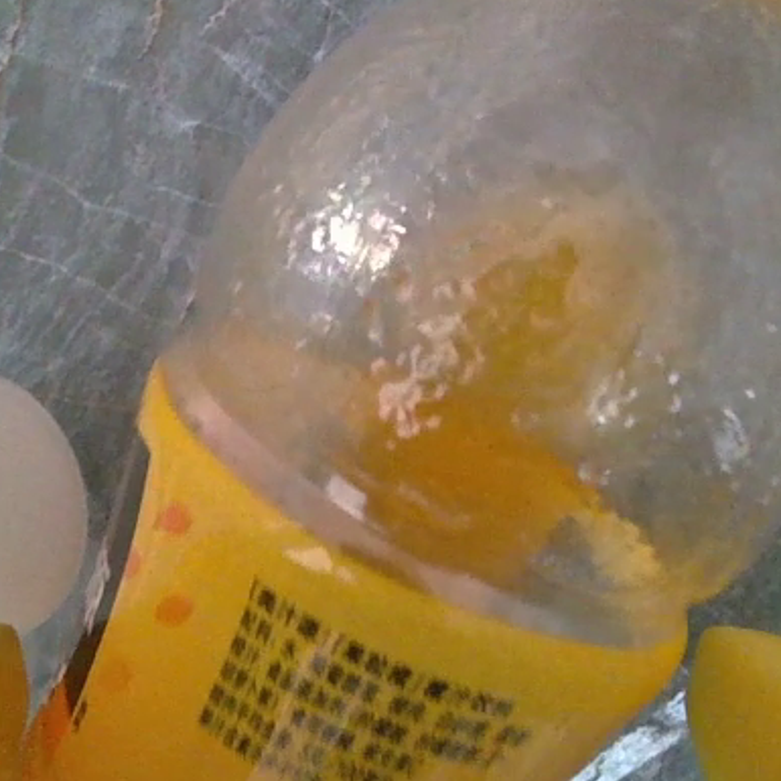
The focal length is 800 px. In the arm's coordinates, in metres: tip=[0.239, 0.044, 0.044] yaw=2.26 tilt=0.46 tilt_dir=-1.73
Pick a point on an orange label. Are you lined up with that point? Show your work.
Orange label: pixel (368, 666)
Going straight down, the gripper lands at: (358, 662)
Gap right in the picture ≈ 0.010 m
Gap up in the picture ≈ 0.014 m
Picture right, in the arm's axes = (cos(yaw), sin(yaw)) = (cos(2.26), sin(2.26)) = (-0.636, 0.772)
Picture up, in the arm's axes = (-sin(yaw), cos(yaw)) = (-0.772, -0.636)
Move = gap right × picture right + gap up × picture up = 0.010 × (-0.636, 0.772) + 0.014 × (-0.772, -0.636) = (-0.017, -0.001) m
Goal = tip + move = (0.239, 0.044) + (-0.017, -0.001) = (0.222, 0.043) m
Distance to move = √((-0.017)² + (-0.001)²) = 0.017 m
Lined up (within 0.02 m)? 0.017 < 0.02, so yes
